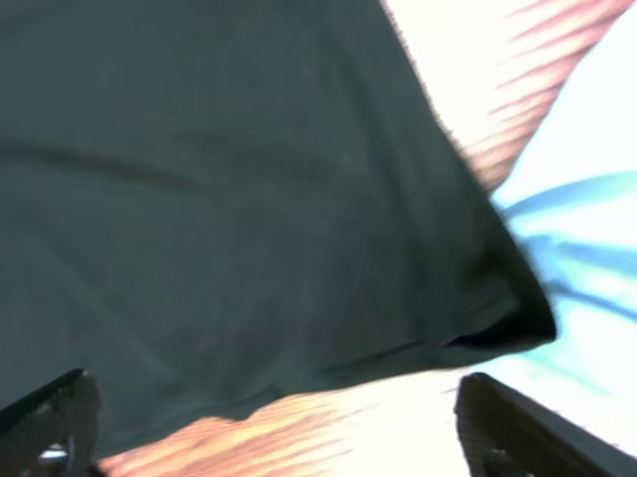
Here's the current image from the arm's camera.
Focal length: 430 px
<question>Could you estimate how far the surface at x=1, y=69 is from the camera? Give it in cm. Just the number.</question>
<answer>27.3</answer>
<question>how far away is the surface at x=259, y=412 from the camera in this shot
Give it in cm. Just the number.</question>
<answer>27.7</answer>
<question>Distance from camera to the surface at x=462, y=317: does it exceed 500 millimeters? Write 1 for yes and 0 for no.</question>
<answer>0</answer>
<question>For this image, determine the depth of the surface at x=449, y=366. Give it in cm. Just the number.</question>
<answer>22.6</answer>
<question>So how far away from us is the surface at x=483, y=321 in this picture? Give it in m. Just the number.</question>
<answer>0.210</answer>
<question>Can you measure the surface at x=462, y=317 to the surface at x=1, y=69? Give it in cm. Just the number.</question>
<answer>33.0</answer>
